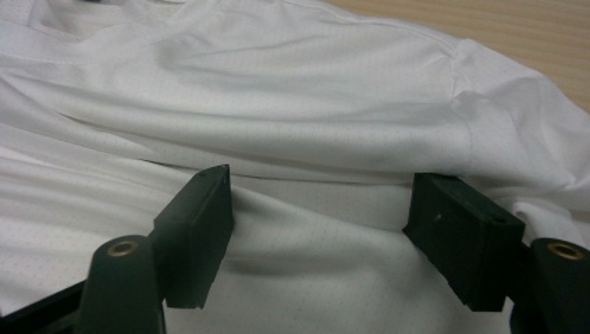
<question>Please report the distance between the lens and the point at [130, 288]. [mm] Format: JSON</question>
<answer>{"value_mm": 54}</answer>
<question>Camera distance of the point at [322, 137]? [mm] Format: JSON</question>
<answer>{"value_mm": 105}</answer>
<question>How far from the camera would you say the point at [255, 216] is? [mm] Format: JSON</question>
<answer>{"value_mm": 115}</answer>
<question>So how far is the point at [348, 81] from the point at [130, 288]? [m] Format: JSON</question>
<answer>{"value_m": 0.135}</answer>
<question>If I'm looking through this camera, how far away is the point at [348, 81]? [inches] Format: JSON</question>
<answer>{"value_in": 6.2}</answer>
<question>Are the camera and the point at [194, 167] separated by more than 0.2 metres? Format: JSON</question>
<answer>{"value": false}</answer>
